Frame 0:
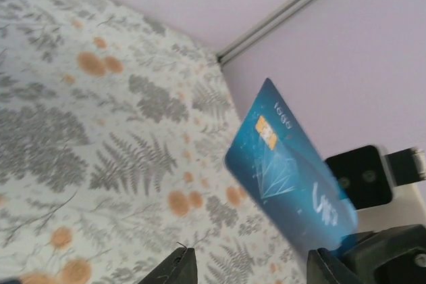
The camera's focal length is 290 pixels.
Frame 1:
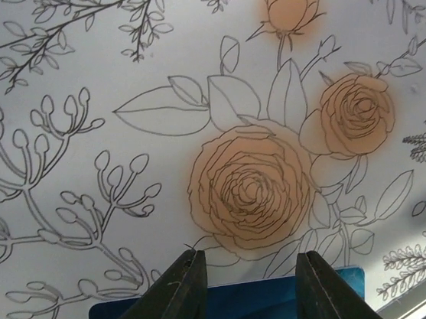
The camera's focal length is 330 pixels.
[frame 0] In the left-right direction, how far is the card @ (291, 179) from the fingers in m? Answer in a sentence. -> Measured sideways from the fingers, the position of the card @ (291, 179) is 0.014 metres right.
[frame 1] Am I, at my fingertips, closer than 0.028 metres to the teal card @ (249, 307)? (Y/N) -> Y
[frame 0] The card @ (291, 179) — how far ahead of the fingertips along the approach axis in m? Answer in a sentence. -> Along the tool axis, the card @ (291, 179) sits beyond the tool tip by 0.023 metres.
